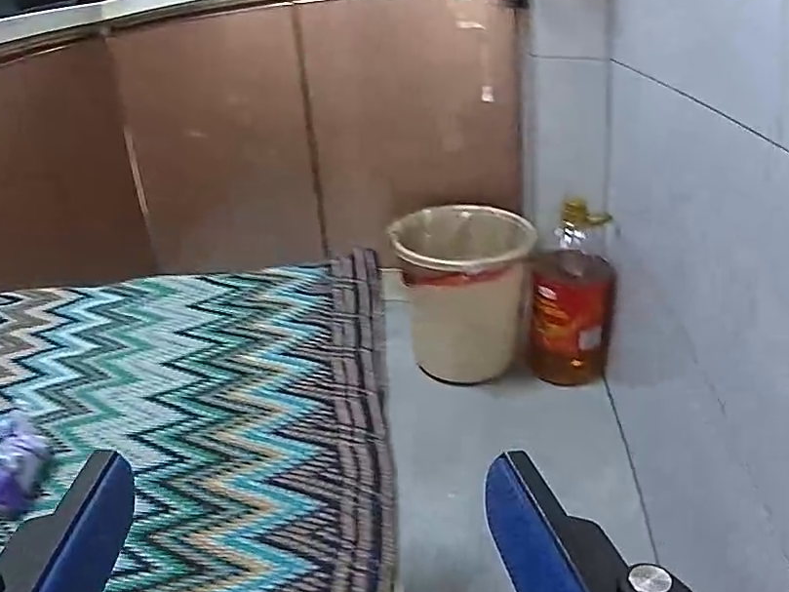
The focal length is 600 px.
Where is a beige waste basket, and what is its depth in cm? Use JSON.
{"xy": [453, 280], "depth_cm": 102.2}
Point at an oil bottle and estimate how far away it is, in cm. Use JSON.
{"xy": [572, 280], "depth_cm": 100.7}
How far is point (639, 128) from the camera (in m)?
0.820
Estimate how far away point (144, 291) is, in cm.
58.1
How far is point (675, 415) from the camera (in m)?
0.713
